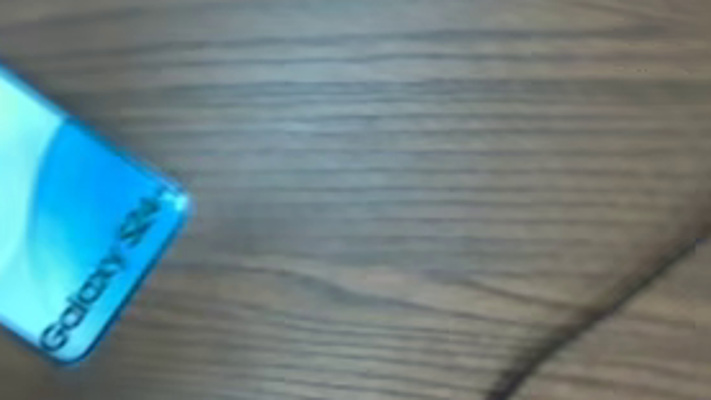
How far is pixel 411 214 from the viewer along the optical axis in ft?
1.13

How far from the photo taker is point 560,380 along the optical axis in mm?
364

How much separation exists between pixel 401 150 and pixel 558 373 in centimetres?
11.8

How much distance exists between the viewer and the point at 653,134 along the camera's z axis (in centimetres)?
37.0

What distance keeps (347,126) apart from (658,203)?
0.15m

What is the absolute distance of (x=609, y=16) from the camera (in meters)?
0.36

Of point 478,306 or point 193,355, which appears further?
point 478,306

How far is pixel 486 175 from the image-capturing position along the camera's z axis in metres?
0.35

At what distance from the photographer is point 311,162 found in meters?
0.33

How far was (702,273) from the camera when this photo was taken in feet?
1.24

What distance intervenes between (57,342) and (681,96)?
28.1 centimetres

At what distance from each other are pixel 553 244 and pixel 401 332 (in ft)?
0.25

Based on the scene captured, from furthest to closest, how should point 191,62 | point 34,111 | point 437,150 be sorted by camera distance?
point 437,150 > point 191,62 > point 34,111

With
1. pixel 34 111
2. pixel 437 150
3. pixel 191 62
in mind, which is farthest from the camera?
pixel 437 150

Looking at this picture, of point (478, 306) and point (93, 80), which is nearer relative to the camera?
point (93, 80)

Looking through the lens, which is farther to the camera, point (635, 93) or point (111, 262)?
point (635, 93)

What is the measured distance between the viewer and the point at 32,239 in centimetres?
30.2

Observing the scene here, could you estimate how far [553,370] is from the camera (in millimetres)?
362

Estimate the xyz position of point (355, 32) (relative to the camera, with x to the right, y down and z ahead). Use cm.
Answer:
(0.0, -6.9, 33.7)

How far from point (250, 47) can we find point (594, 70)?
5.95 inches

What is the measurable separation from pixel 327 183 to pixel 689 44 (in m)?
0.18

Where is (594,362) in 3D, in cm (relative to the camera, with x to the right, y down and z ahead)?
(10.4, 7.0, 36.7)

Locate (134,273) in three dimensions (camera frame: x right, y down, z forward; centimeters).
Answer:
(-8.1, 2.6, 31.2)
